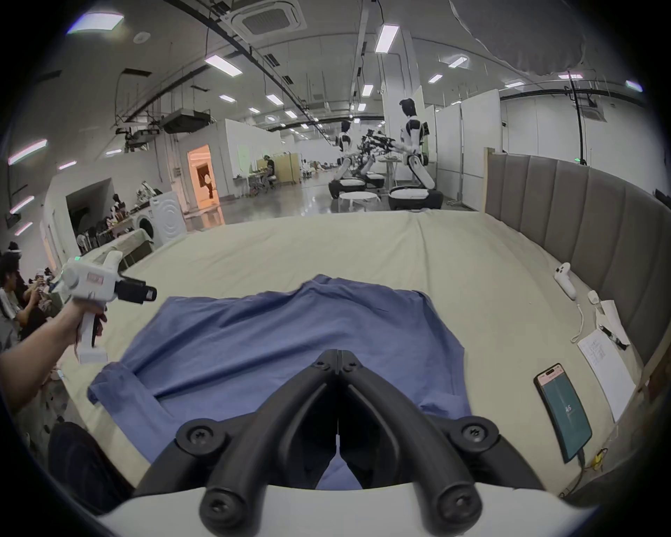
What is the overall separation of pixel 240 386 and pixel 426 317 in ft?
0.98

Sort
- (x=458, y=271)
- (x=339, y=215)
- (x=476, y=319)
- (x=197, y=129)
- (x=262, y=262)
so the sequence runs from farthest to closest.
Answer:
(x=197, y=129)
(x=339, y=215)
(x=262, y=262)
(x=458, y=271)
(x=476, y=319)

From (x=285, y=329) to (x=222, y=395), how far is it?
0.15 metres

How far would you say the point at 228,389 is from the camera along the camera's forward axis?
21.8 centimetres

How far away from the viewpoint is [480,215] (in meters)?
0.85

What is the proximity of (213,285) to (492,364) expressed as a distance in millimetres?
633

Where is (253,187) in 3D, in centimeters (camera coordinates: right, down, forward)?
(-305.5, -303.8, 661.6)

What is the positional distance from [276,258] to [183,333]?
0.35 meters

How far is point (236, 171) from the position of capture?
6139 millimetres

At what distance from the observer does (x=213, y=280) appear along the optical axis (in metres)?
0.49

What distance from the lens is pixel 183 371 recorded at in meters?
0.24

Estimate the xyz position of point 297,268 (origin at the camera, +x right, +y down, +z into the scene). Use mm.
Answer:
(-100, -2, 518)

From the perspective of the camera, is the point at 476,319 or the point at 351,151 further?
the point at 351,151

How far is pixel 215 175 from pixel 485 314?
8213 millimetres

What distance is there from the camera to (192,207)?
249.05 inches

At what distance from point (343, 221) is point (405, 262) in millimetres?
435

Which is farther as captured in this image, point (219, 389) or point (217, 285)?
point (217, 285)

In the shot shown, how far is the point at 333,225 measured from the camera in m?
0.82

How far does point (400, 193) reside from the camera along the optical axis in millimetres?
2319

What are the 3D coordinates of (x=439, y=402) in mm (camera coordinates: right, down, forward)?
(122, 157, 179)

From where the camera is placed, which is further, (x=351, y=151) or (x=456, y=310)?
(x=351, y=151)

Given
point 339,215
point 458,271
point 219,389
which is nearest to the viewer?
point 219,389

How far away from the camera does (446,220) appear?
793mm
